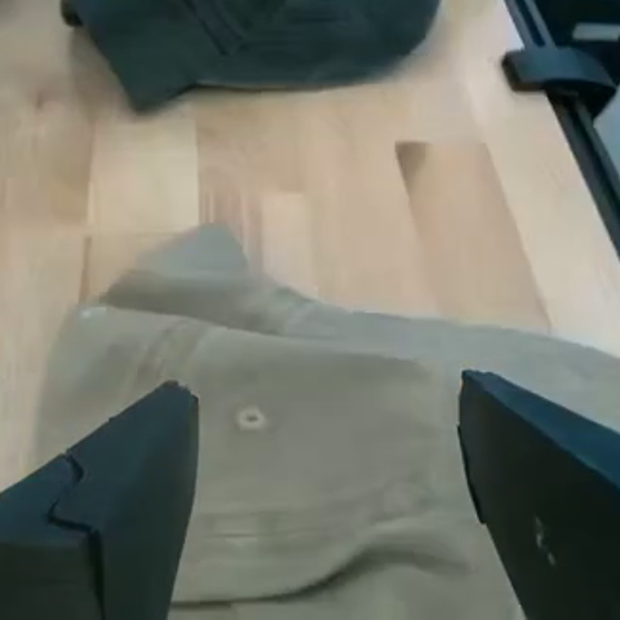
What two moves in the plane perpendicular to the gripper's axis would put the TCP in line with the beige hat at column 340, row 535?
Right by 0.9 centimetres, down by 6.1 centimetres

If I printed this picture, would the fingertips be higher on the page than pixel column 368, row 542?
Yes

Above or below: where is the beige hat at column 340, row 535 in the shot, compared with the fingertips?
Below

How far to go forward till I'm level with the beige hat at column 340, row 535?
Around 3.1 centimetres

